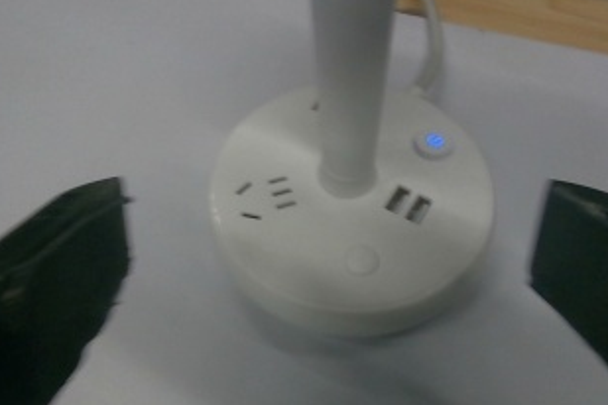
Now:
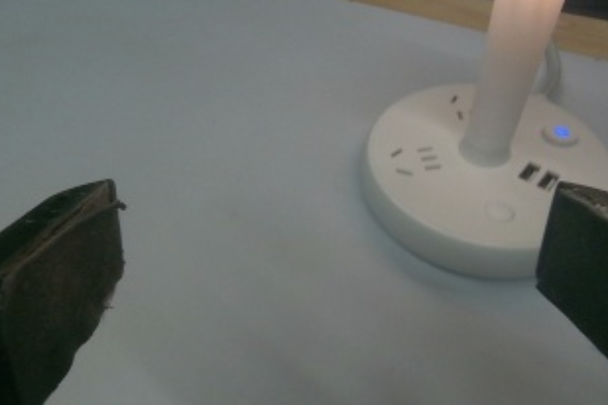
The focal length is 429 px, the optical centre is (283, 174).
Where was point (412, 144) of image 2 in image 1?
[262, 174]
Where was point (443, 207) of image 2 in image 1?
[295, 262]
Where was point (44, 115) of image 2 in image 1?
out of view
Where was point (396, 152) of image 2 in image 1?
[243, 187]
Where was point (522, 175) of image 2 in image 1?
[388, 206]
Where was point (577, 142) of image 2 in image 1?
[452, 152]
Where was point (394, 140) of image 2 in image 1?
[242, 171]
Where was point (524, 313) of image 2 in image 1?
[400, 373]
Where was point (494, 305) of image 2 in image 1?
[367, 367]
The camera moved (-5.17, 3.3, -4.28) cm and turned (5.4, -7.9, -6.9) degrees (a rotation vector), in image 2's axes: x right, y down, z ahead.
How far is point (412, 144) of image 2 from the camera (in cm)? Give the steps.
Same point in image 1: (262, 174)
Lens distortion: small
Corrected for the turn = (262, 174) rotated by (-5.4, 7.9, 6.9) degrees = (319, 216)
Shift in x = 319 - 412 = -93 px
Pixels from centre = 319 - 283 = 36 px
Depth = (focal length * move right - pixels from centre * move ahead) / shift = (429 * (-5.17) - 36 * (-4.28)) / (-93) = (-2217.93 - (-154.08)) / (-93) = -2063.85 / (-93) = 22.2 cm
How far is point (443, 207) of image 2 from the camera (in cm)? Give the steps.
Same point in image 1: (295, 262)
Lens distortion: small
Corrected for the turn = (295, 262) rotated by (-5.4, 7.9, 6.9) degrees = (342, 311)
Shift in y = 311 - 207 = 104 px
Pixels from centre = 311 - 174 = 137 px
Depth = (focal length * move down - pixels from centre * move ahead) / shift = (429 * 3.3 - 137 * (-4.28)) / 104 = (1415.7 - (-586.36)) / 104 = 2002.06 / 104 = 19.3 cm
